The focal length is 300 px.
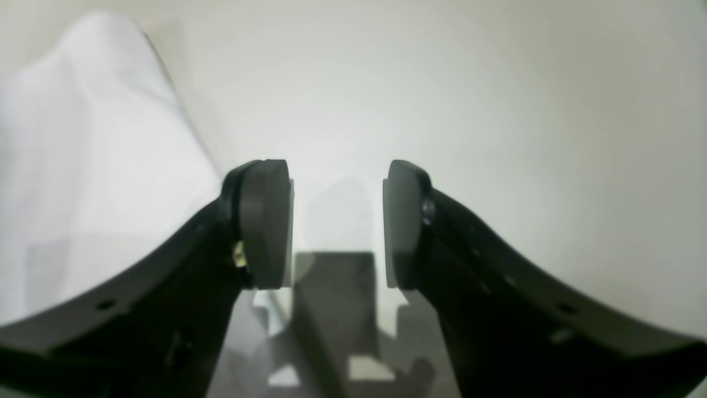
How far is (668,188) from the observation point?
0.478ft

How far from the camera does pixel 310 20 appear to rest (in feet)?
0.508

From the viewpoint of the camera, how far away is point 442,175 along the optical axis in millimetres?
145

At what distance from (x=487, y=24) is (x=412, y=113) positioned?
65 mm

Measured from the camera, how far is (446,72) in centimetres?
15.2

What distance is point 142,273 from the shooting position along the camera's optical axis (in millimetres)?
62

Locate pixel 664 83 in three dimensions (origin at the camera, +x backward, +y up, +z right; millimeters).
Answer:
(-155, 61, 162)

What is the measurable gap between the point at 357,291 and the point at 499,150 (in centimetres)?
9.6

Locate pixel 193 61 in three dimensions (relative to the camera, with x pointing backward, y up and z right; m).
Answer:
(-0.149, 0.068, -0.079)

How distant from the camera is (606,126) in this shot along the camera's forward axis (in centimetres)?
15.0

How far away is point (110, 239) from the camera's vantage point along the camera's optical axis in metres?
0.135

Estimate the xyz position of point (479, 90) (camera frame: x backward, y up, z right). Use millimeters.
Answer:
(-151, 54, 63)

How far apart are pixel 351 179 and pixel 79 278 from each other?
0.128 m

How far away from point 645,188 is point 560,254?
5.6 cm

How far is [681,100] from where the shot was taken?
15.3 centimetres

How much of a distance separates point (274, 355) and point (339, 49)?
14.7 cm

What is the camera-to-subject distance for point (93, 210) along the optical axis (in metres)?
0.136

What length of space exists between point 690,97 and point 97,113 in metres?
0.297
